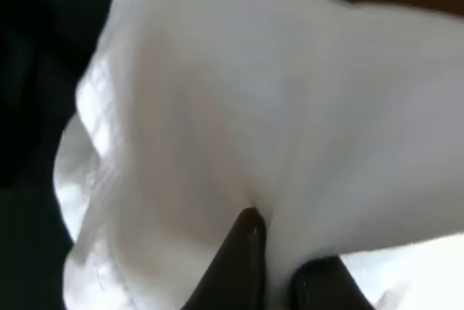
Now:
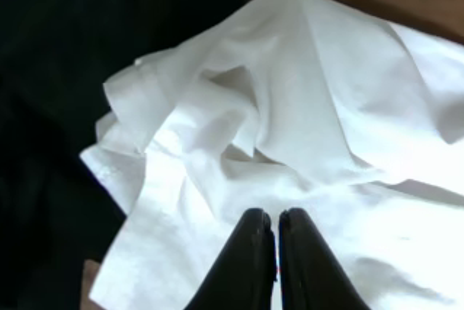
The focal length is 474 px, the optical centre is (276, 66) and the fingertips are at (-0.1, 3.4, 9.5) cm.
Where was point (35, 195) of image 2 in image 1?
[24, 75]
